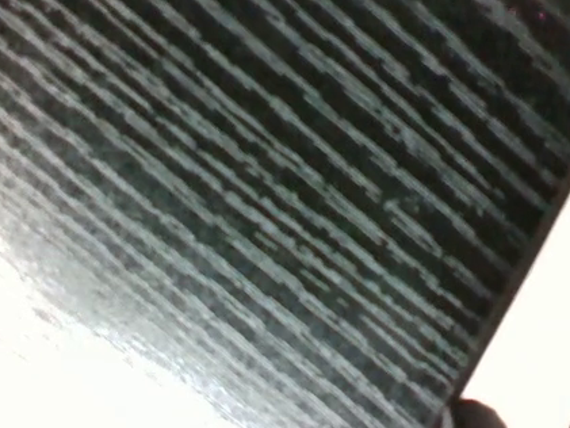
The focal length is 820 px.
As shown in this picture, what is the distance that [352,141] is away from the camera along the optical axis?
0.14 meters

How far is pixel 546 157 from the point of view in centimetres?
13.3

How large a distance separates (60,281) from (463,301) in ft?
0.23

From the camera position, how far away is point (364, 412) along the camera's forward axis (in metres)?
0.15

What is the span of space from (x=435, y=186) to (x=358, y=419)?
0.04m

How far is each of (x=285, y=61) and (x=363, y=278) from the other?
3.9 centimetres

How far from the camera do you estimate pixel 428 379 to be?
144 millimetres

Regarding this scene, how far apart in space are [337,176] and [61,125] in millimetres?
46

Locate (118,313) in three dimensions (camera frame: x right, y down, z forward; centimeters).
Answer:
(-2.9, 1.8, 14.5)

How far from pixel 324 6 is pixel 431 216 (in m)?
0.04

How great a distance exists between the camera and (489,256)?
0.14 meters

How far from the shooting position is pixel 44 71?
135 mm

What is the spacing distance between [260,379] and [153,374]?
0.02 m

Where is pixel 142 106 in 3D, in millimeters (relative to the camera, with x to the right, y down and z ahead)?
(-23, -18, 136)

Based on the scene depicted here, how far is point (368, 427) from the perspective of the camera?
5.79 inches

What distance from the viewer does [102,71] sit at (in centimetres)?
13.5

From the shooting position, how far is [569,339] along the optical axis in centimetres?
14.0

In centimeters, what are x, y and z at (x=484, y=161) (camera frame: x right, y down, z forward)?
(3.3, -0.9, 13.4)
